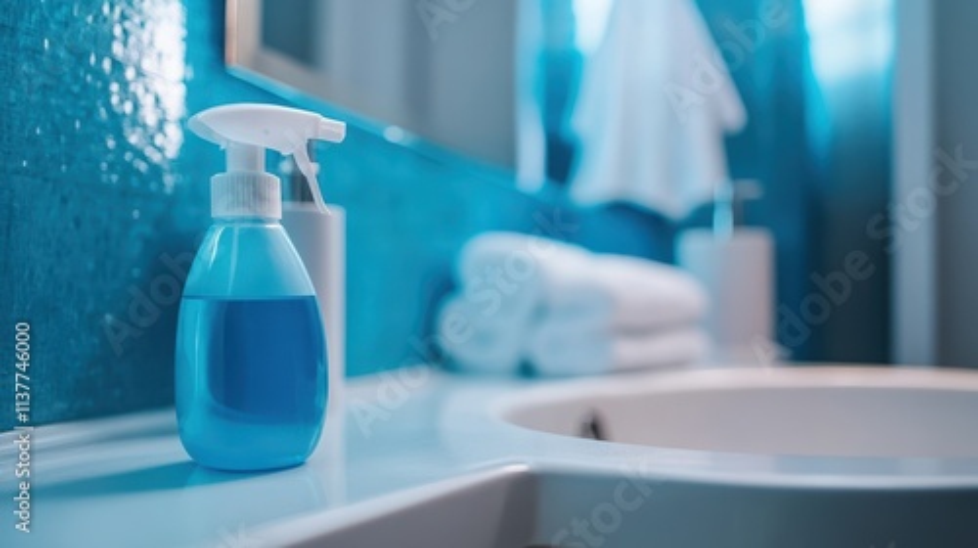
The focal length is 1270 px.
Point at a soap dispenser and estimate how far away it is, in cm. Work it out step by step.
Pixel: (251, 304)
Edges: (247, 468), (259, 104)
Span in pixels = sqrt((259 - 247)^2 + (468 - 104)^2) = 364 px
True span ≈ 19.9 cm
Distance = focal length * true span / span in pixels = 1270 * 19.9 / 364 = 69.4 cm
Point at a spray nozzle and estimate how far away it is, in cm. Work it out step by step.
Pixel: (266, 136)
Edges: (188, 122), (339, 141)
Span in pixels = sqrt((339 - 188)^2 + (141 - 122)^2) = 152 px
True span ≈ 8.5 cm
Distance = focal length * true span / span in pixels = 1270 * 8.5 / 152 = 71.0 cm
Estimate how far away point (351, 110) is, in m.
1.03
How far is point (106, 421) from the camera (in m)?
0.78
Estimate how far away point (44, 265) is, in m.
0.73
